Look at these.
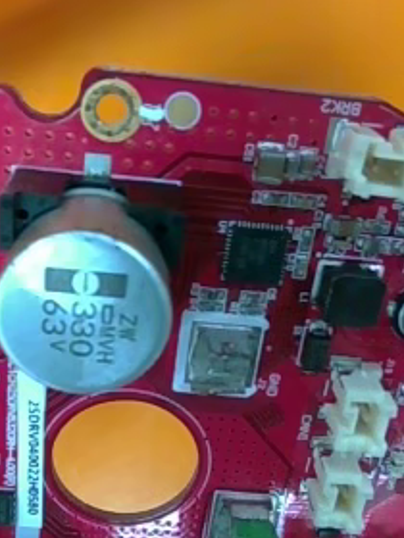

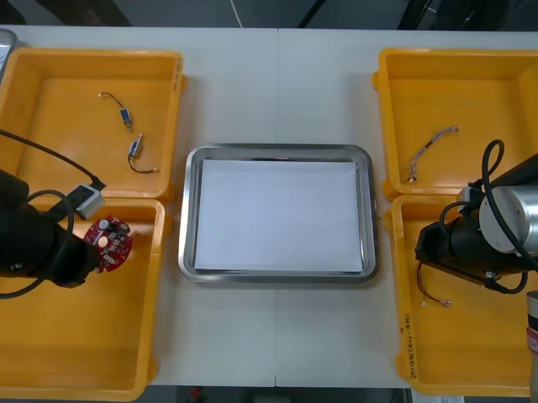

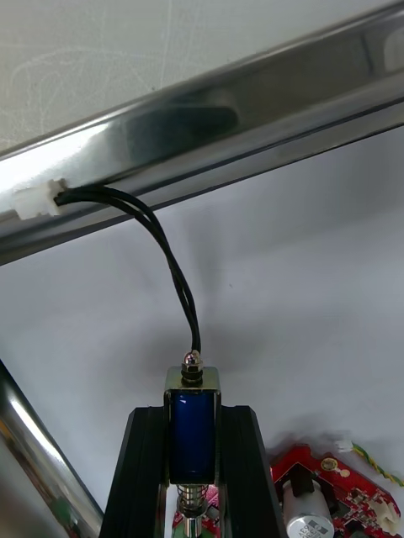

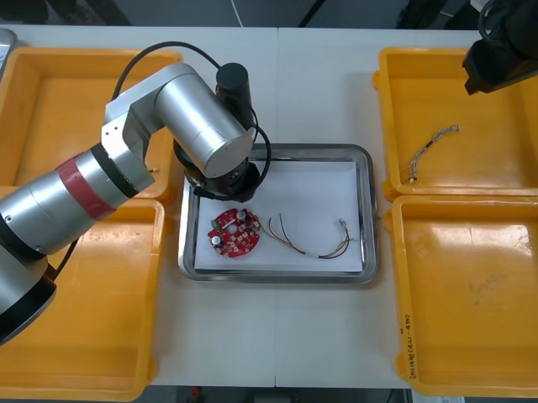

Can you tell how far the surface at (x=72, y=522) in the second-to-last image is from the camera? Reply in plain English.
That's 13.3 cm.

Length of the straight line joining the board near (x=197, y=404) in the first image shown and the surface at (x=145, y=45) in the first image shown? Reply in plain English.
That's roughly 6.4 cm.

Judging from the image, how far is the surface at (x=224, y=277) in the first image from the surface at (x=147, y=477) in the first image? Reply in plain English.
It comes to 7.0 cm.

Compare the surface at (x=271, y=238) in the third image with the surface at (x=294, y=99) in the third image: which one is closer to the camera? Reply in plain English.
I'd say the surface at (x=294, y=99) in the third image.

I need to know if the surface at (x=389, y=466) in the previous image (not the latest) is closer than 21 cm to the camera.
Yes.

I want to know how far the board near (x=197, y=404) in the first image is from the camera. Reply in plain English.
I'd say 10.9 cm.

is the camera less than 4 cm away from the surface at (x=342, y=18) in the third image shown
No.

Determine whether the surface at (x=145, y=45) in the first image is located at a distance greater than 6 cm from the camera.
Yes.

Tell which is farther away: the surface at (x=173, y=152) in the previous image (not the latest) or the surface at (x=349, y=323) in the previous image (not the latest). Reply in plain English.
The surface at (x=349, y=323) in the previous image (not the latest) is more distant.

